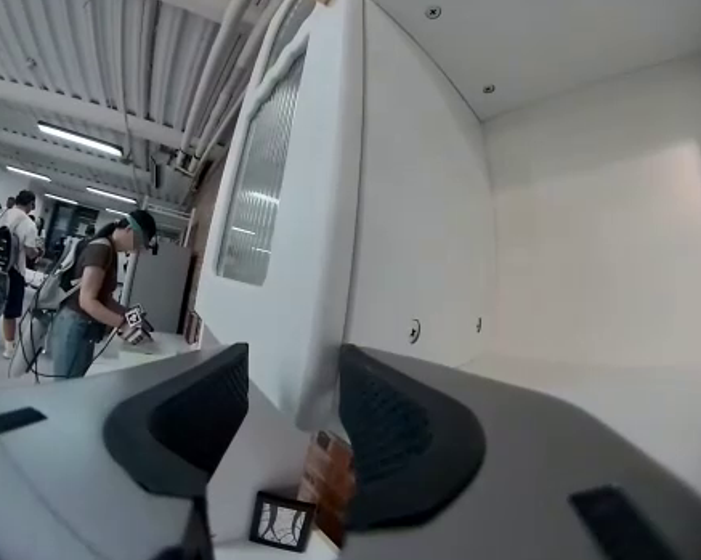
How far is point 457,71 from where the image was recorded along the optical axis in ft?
0.69

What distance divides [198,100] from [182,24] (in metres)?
0.59

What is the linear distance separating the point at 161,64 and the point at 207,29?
63.9 cm

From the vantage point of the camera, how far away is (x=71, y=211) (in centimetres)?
246.8

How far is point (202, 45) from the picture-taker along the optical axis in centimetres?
103.4

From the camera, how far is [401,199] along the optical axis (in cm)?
14.4

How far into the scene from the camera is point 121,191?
268.5 centimetres

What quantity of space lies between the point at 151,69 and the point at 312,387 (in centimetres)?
265.4

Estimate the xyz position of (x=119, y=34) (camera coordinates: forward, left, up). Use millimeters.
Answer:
(681, 1616, 1779)

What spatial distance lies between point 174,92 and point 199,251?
1.61m

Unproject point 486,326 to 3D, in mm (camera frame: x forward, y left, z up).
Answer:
(262, -148, -53)

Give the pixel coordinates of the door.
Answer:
(299, 182)

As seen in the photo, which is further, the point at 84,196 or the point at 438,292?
the point at 84,196

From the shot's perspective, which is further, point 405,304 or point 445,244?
point 445,244

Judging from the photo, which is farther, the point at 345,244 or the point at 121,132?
the point at 121,132

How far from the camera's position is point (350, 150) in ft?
0.40

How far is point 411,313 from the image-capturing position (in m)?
0.16

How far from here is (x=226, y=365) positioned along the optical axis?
0.08 meters
